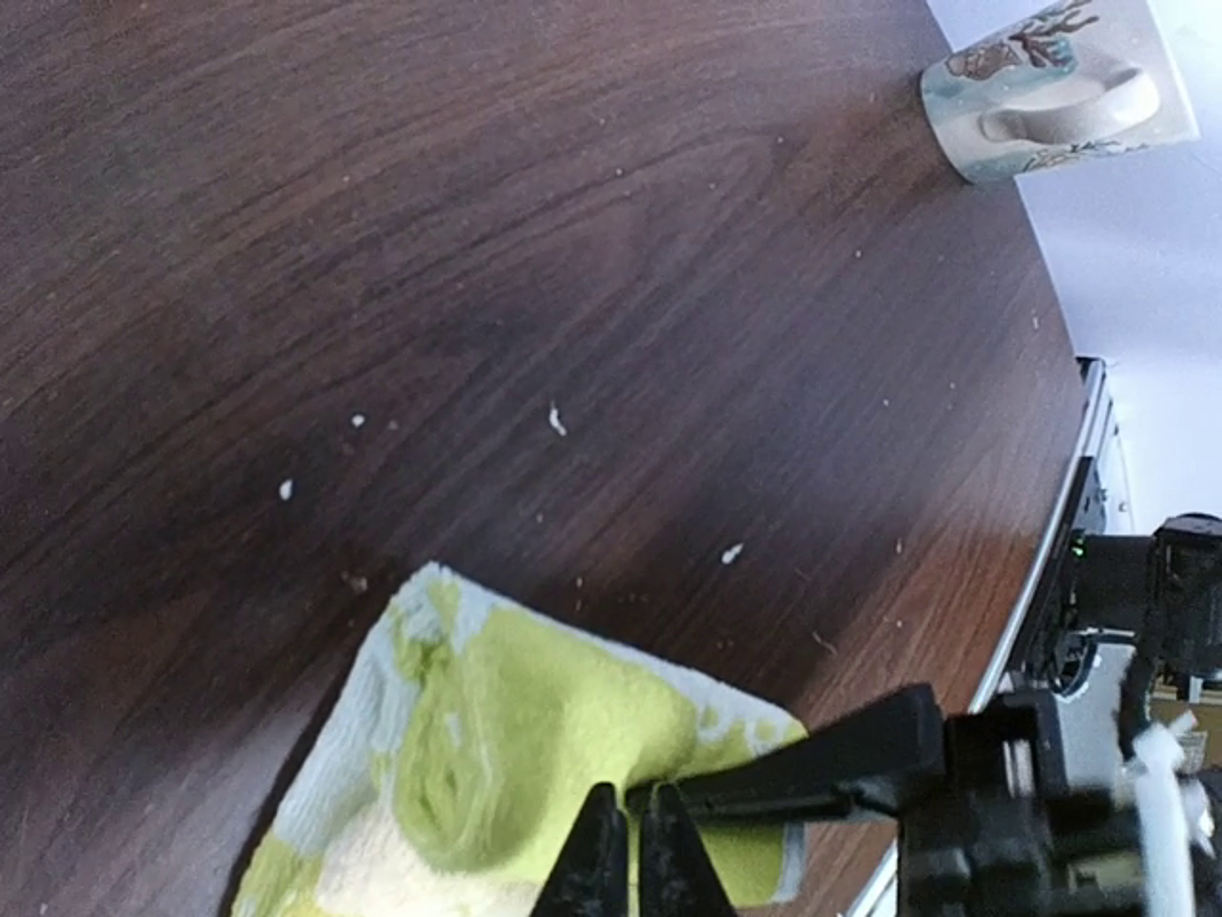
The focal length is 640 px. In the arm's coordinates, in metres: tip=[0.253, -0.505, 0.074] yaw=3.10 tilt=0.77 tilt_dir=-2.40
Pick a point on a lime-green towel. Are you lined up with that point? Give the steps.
Lime-green towel: at (472, 730)
Spot straight below the gripper: (569, 772)
Offset right in the image ≈ -0.015 m
Offset up in the image ≈ 0.008 m
Image right, in the arm's axes = (cos(yaw), sin(yaw)) = (cos(3.10), sin(3.10)) = (-0.999, 0.042)
Image up, in the arm's axes = (-sin(yaw), cos(yaw)) = (-0.042, -0.999)
Move = offset right × image right + offset up × image up = -0.015 × (-0.999, 0.042) + 0.008 × (-0.042, -0.999) = (0.015, -0.009) m
Goal = tip + move = (0.253, -0.505) + (0.015, -0.009) = (0.268, -0.514) m
Length of the move = √(0.015² + (-0.009)²) = 0.017 m
Lined up (within 0.02 m)? 0.017 < 0.02, so yes
